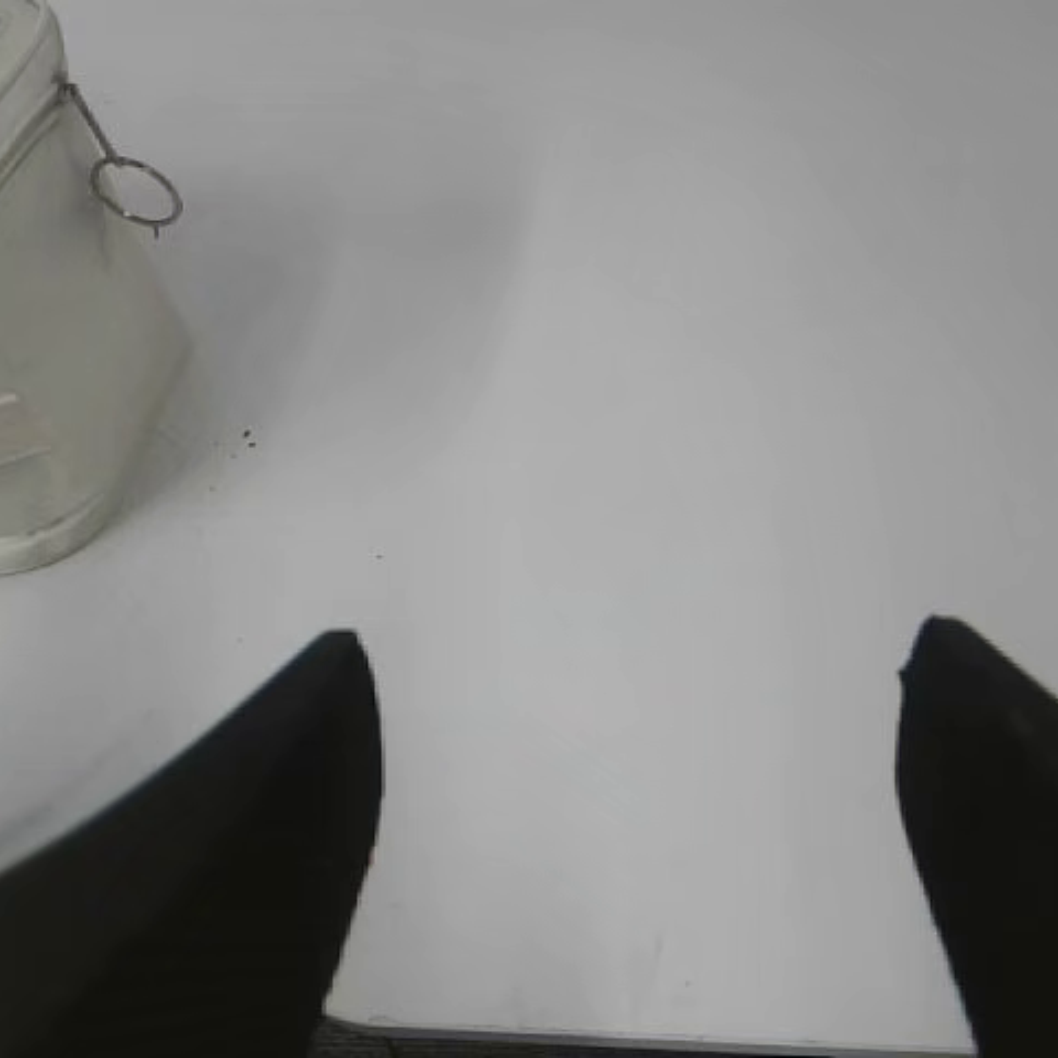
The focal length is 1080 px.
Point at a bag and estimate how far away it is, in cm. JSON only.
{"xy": [36, 373], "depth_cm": 34.2}
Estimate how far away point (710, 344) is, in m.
0.459
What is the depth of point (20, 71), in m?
0.316
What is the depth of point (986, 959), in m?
0.099
